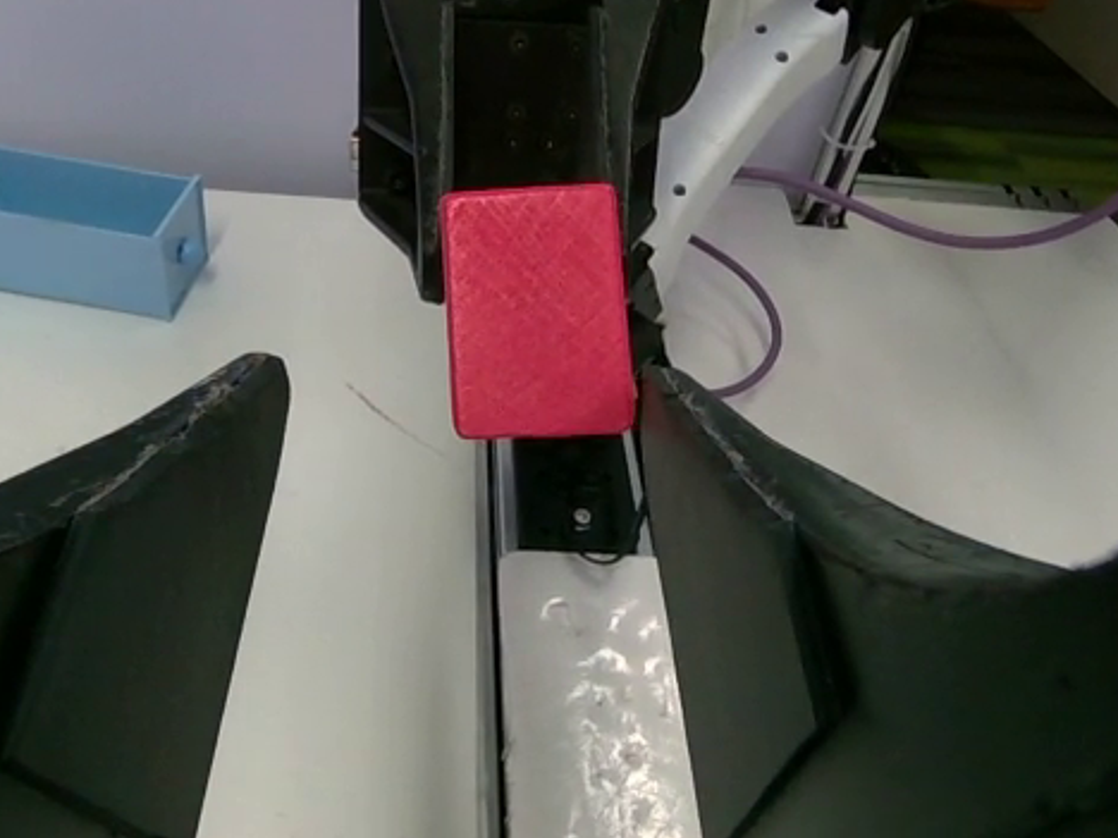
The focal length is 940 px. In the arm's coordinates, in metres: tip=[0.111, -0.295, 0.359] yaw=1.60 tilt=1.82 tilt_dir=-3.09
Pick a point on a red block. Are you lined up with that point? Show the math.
Red block: at (538, 342)
Where the gripper would land if it went straight down: (454, 406)
Gap right in the picture ~ 0.013 m
Gap up in the picture ~ 0.008 m
Picture right, in the arm's axes = (cos(yaw), sin(yaw)) = (cos(1.60), sin(1.60)) = (-0.029, 1.000)
Picture up, in the arm's axes = (-sin(yaw), cos(yaw)) = (-1.000, -0.029)
Move = gap right * picture right + gap up * picture up = 0.013 * (-0.029, 1.000) + 0.008 * (-1.000, -0.029) = (-0.008, 0.013) m
New position = tip + move = (0.111, -0.295) + (-0.008, 0.013) = (0.103, -0.282) m
Length of the move = sqrt((-0.008)**2 + 0.013**2) = 0.015 m
Lined up (within 0.02 m)? 0.015 < 0.02, so yes
